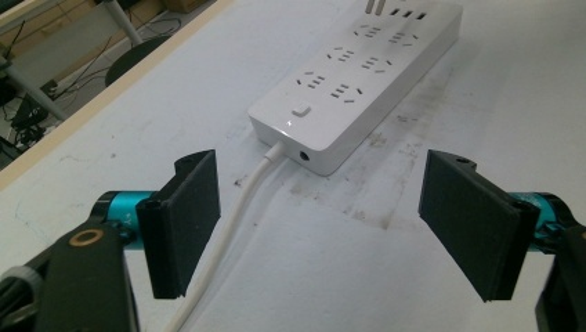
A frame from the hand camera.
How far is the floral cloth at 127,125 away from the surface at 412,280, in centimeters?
not in frame

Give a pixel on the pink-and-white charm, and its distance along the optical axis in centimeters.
no pink-and-white charm in view

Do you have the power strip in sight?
yes

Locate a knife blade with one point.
not in frame

